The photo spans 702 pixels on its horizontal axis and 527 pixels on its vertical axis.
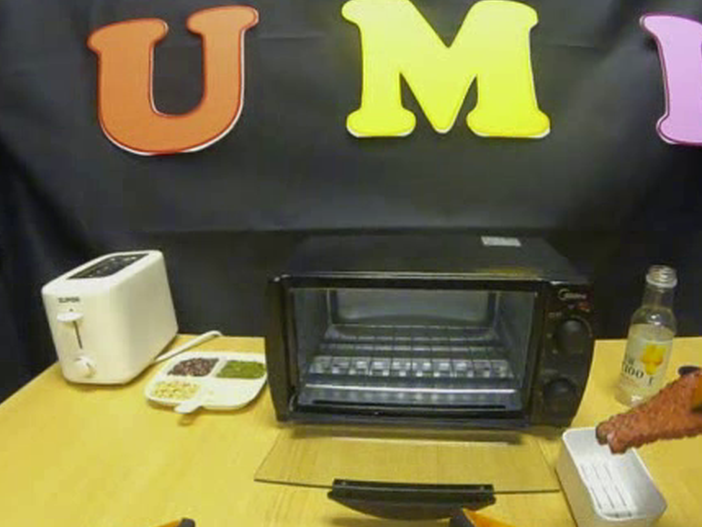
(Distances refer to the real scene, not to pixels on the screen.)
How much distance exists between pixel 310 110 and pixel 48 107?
1.528 ft

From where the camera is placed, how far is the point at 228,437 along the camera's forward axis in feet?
1.704

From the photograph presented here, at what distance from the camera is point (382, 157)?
2.704ft

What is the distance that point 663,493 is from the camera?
0.378 meters

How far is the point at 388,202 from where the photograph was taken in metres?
0.835

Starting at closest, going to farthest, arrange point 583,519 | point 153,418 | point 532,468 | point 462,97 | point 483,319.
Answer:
point 583,519 < point 532,468 < point 153,418 < point 483,319 < point 462,97

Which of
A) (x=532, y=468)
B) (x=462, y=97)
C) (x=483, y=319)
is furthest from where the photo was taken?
(x=462, y=97)

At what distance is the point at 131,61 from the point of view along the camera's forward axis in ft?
2.586

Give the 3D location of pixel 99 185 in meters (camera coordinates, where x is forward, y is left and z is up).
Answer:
(0.818, 0.430, 0.160)

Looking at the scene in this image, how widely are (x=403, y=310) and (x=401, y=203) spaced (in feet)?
0.708

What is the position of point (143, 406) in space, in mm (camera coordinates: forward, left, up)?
(584, 256, -197)

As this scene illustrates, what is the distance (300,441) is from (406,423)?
0.114 meters

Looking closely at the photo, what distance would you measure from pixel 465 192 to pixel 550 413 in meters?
0.450

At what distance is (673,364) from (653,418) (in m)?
0.447

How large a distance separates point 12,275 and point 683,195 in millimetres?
1241

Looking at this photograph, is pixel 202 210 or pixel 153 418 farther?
pixel 202 210

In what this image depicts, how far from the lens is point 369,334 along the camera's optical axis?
674mm

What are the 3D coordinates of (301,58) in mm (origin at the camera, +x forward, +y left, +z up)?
(802, 77, 387)

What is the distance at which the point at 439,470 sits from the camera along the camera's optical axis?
45.7 cm

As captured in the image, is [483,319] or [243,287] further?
[243,287]

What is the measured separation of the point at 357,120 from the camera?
0.818 meters

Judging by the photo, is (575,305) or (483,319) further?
(483,319)

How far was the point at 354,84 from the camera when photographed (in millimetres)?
808
